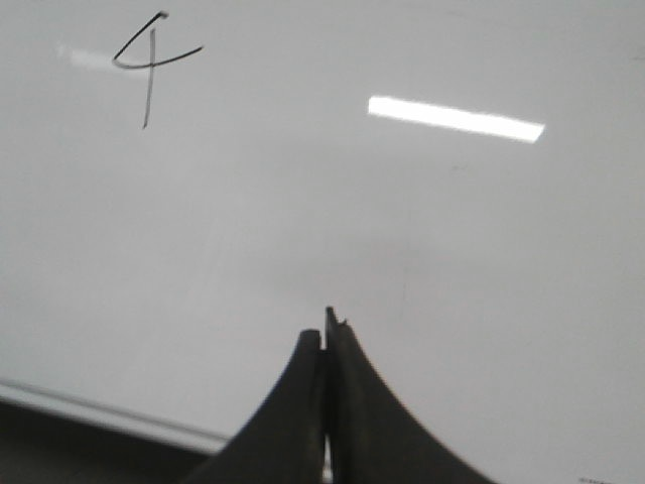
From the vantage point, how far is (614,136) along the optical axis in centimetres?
33.4

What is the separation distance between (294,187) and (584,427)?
27.7 cm

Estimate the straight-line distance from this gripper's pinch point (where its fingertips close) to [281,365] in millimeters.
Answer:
292

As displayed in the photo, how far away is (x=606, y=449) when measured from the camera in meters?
0.368

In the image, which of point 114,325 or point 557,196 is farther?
point 114,325

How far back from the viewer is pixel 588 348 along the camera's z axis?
358mm

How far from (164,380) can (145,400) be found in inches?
1.04

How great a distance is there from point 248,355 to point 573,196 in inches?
10.57

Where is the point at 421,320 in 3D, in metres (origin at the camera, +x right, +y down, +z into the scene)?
(0.077, 0.067, 0.372)

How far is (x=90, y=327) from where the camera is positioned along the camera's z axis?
0.416 metres

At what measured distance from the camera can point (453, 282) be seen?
0.364 meters

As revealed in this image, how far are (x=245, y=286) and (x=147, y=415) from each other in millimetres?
146

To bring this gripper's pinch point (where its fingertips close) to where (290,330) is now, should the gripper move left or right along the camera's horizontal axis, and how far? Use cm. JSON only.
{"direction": "left", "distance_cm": 2.5}

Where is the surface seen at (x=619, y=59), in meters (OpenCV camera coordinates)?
(0.195, -0.111, 0.326)

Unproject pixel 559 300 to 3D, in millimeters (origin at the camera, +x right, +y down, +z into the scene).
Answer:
(171, 50, 355)

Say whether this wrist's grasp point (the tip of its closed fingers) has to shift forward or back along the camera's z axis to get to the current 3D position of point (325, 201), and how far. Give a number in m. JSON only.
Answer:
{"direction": "forward", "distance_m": 0.251}

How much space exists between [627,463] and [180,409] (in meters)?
0.347

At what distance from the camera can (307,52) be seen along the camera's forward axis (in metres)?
0.353

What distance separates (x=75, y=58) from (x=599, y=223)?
39.8cm

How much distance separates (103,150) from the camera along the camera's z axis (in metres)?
0.387

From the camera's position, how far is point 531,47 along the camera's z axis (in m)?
0.332

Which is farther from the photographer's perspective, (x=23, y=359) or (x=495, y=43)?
(x=23, y=359)

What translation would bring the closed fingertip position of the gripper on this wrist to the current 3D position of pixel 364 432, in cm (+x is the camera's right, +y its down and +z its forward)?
(0.4, -0.3, -4.4)

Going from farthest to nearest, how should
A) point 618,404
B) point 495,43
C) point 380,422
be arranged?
point 618,404 > point 495,43 > point 380,422

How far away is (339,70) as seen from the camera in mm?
351

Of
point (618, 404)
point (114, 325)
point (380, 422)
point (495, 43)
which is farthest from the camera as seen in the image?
point (114, 325)
